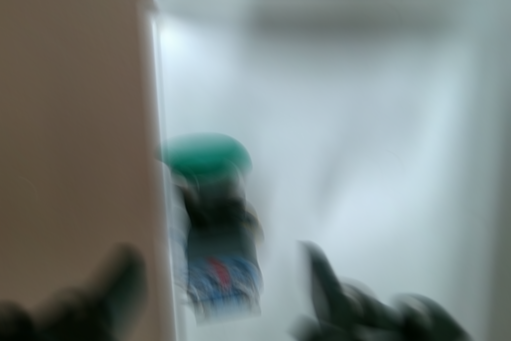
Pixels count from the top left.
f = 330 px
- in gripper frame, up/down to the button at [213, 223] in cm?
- Up 1 centimetre
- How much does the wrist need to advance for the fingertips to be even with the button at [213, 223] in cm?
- 2 centimetres
